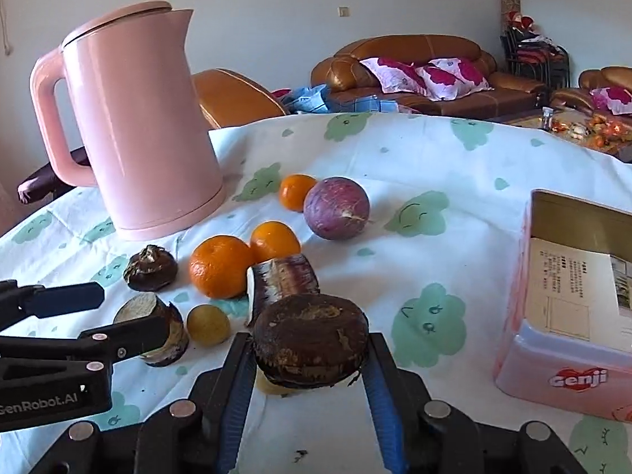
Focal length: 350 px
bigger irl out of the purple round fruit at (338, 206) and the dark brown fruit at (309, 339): the purple round fruit
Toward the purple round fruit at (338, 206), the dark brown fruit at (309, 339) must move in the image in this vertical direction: up.
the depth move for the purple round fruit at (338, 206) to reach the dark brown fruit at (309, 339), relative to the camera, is closer
